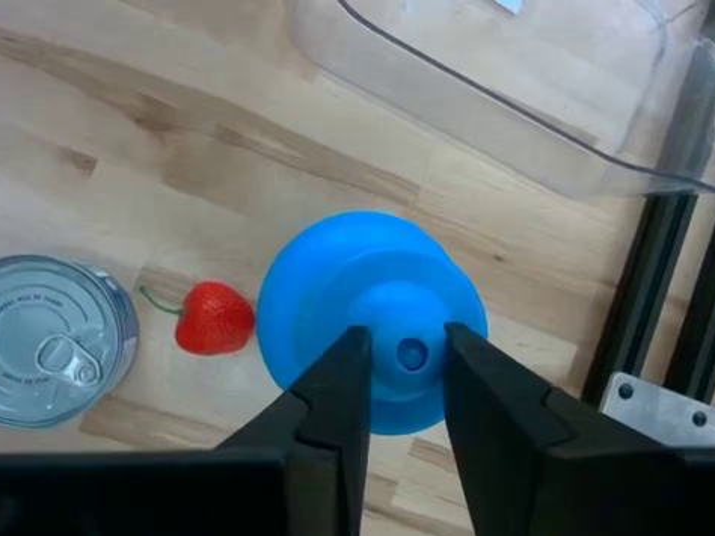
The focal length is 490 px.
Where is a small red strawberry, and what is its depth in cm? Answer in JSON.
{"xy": [213, 317], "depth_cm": 25.3}
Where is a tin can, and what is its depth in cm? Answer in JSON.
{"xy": [33, 337], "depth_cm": 23.9}
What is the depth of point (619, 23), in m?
0.321
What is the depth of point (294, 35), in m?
0.288
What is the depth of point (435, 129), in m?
0.301
